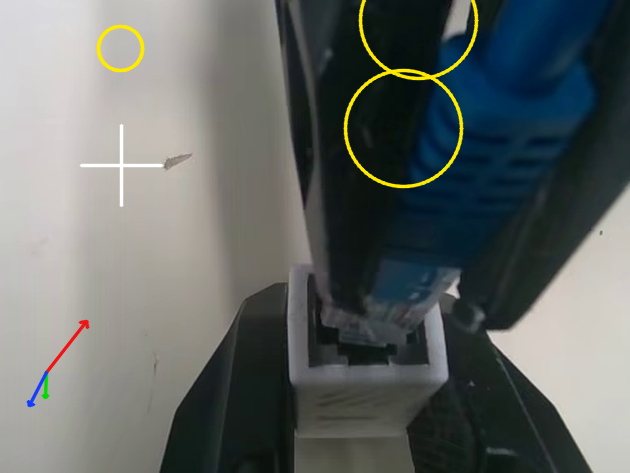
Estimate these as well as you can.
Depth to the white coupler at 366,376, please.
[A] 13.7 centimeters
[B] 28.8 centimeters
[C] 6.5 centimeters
C
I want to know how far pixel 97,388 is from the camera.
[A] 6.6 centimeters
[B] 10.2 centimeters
B
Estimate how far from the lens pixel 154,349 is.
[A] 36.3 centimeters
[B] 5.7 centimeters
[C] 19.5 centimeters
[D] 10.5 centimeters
D
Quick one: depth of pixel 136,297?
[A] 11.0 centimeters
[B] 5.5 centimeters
A
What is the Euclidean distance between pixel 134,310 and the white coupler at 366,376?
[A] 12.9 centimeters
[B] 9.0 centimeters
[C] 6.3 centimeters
C
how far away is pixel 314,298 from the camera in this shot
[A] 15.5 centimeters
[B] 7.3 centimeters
B
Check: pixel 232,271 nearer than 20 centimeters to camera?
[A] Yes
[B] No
A
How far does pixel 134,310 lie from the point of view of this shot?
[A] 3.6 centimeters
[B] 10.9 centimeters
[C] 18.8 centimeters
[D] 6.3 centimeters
B
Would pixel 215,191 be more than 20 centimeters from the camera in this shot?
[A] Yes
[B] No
B
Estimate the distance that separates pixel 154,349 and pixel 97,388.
1.4 centimeters
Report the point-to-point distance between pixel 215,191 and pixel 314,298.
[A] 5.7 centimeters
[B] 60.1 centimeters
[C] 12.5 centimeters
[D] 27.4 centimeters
A
